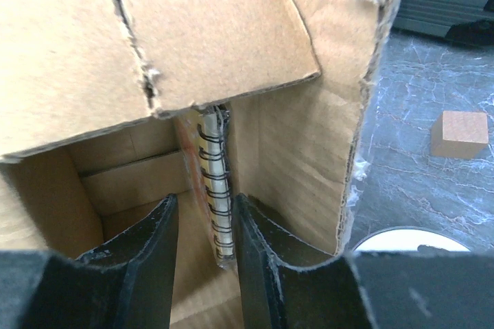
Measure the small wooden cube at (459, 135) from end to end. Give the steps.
Physical size ≈ 3.3 cm
Endpoints: (458, 157), (461, 111)
Apparent size = √((461 - 458)² + (157 - 111)²) = 46 px
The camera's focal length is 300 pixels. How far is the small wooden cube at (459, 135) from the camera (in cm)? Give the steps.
Distance from the camera = focal length × physical size / apparent size = 300 × 3.3 / 46 = 21.5 cm
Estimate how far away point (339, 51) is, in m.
0.069
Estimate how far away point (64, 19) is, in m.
0.061
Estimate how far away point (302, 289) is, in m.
0.048
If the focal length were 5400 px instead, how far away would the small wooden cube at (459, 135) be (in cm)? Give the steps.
Distance from the camera = focal length × physical size / apparent size = 5400 × 3.3 / 46 = 387.4 cm
